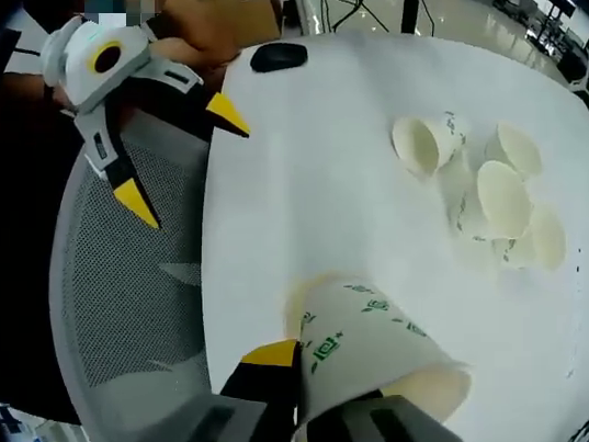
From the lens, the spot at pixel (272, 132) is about 29.7 centimetres away.
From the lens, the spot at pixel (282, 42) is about 35.8 centimetres away.
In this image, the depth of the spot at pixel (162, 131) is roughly 26.1 centimetres.
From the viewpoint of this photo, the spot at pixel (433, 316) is 20.2 centimetres away.
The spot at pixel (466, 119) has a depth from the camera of 25.1 centimetres.
